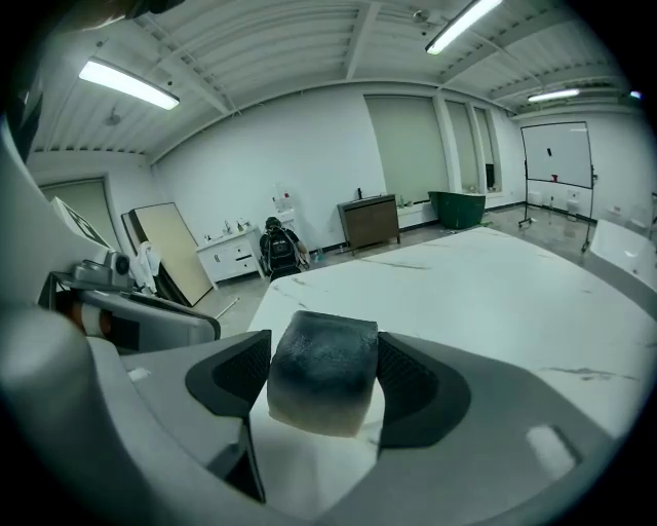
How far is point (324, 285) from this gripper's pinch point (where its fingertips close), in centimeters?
22.4

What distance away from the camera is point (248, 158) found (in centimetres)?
209.1

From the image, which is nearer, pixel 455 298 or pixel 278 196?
pixel 455 298

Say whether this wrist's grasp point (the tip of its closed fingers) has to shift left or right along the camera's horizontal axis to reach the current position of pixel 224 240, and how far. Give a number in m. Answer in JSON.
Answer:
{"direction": "left", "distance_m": 1.551}

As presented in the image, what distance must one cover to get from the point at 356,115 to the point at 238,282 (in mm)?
3424

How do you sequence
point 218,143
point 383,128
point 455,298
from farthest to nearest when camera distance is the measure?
1. point 383,128
2. point 218,143
3. point 455,298

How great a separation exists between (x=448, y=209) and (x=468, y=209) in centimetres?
35.6

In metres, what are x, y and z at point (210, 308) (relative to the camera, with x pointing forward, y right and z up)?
(1.887, -1.678, -0.722)

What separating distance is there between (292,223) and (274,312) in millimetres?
2109

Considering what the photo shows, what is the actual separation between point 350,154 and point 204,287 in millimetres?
3418

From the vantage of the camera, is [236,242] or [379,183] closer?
[236,242]

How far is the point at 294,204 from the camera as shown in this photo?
2.420m

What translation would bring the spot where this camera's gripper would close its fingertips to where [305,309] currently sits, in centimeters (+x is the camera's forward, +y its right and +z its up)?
(16.3, -3.2, -3.8)

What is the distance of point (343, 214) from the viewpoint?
212.3cm

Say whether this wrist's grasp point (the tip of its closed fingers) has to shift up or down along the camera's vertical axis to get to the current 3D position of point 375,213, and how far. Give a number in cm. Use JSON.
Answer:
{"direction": "up", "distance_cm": 69.8}

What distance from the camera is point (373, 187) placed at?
2.411m

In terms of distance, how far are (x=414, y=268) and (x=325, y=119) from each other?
2.786 m

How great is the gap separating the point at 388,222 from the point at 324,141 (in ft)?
5.288

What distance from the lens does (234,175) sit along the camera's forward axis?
7.071 ft

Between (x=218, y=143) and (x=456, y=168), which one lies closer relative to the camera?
(x=218, y=143)

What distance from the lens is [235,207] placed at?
92.12 inches

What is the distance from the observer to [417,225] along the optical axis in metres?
2.715

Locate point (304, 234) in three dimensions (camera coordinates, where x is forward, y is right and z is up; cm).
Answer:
(260.5, -38.5, 41.1)

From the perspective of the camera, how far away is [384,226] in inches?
85.44

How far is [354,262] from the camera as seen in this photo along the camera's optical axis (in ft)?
1.295

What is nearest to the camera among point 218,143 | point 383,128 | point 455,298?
point 455,298

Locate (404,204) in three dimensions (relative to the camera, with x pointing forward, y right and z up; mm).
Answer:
(2699, 1487, 1030)
